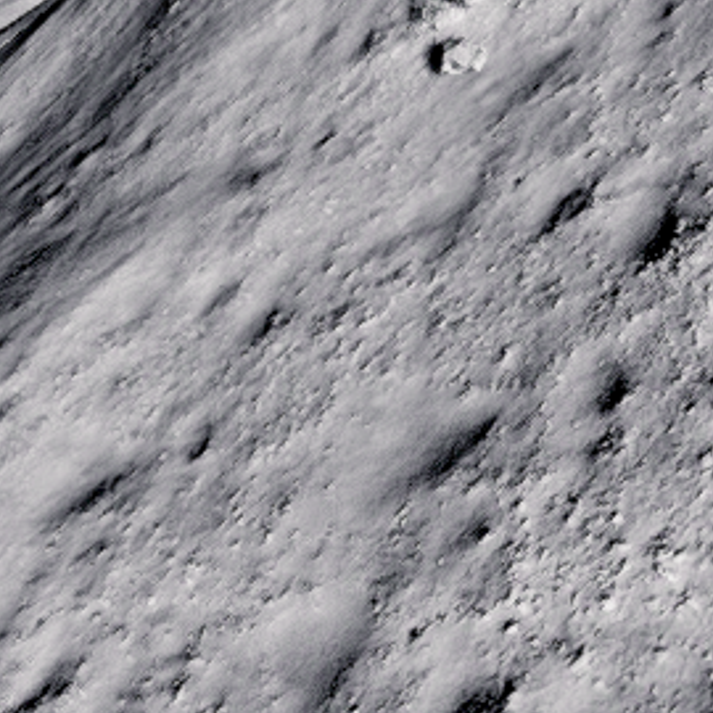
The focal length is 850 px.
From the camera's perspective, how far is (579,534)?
5.18 m

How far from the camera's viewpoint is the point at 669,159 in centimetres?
656

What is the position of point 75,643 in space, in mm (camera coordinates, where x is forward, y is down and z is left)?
(7641, 2516, 2362)

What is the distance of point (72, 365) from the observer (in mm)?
10491

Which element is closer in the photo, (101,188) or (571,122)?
(571,122)

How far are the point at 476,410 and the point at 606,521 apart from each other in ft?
5.03

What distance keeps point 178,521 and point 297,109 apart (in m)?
5.75

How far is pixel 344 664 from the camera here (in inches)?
226

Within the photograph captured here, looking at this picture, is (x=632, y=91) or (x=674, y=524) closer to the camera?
(x=674, y=524)

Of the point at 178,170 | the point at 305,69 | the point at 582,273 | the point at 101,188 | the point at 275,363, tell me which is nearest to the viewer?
the point at 582,273

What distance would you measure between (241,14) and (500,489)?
417 inches

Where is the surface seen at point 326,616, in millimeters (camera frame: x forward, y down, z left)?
(6097, 1899, 182)

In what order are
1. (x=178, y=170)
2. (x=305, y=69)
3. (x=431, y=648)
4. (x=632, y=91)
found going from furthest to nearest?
(x=178, y=170), (x=305, y=69), (x=632, y=91), (x=431, y=648)

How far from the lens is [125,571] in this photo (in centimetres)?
780

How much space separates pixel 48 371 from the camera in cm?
1072

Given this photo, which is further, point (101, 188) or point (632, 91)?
point (101, 188)

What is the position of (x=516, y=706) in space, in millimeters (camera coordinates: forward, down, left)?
(4795, 2093, -966)

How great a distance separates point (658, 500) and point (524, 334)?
6.36ft

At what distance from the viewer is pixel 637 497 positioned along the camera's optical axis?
199 inches

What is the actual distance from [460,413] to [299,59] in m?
7.09

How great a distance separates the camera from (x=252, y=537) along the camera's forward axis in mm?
7059

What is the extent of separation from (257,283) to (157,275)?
1882mm

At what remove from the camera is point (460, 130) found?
864 centimetres
